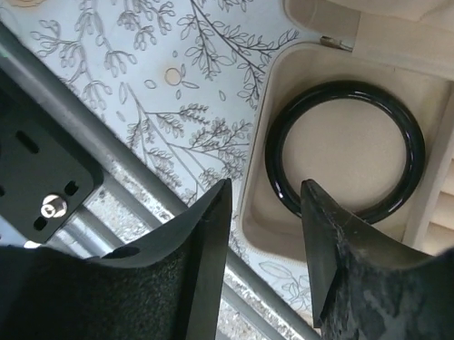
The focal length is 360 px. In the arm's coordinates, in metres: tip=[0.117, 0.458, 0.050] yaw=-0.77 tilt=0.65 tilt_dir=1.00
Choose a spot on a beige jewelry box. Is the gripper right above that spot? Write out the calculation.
Beige jewelry box: pixel (443, 7)
Where the gripper would land: (277, 165)
Error right in the image ~ 0.063 m
Error up in the image ~ 0.070 m
Image right, in the arm's axes = (cos(yaw), sin(yaw)) = (cos(-0.77), sin(-0.77)) = (0.718, -0.696)
Image up, in the arm's axes = (-sin(yaw), cos(yaw)) = (0.696, 0.718)
Move = error right * image right + error up * image up = 0.063 * (0.718, -0.696) + 0.070 * (0.696, 0.718) = (0.094, 0.006) m
Target = tip + move = (0.117, 0.458) + (0.094, 0.006) = (0.211, 0.464) m
Distance to move = sqrt(0.094**2 + 0.006**2) = 0.094 m
Lined up (within 0.02 m)? 0.094 >= 0.02, so no
